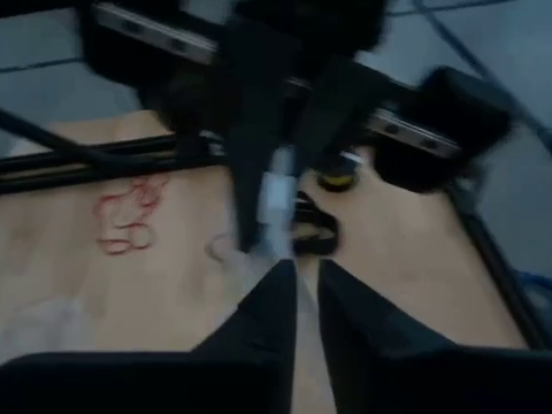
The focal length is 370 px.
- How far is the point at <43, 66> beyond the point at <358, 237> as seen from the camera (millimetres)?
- 1916 millimeters
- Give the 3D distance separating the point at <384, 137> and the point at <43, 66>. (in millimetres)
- 2891 millimeters
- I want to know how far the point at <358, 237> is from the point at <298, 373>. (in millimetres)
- 194 millimeters
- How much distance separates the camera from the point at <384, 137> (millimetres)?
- 196 millimeters
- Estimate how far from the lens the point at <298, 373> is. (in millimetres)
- 398 millimeters
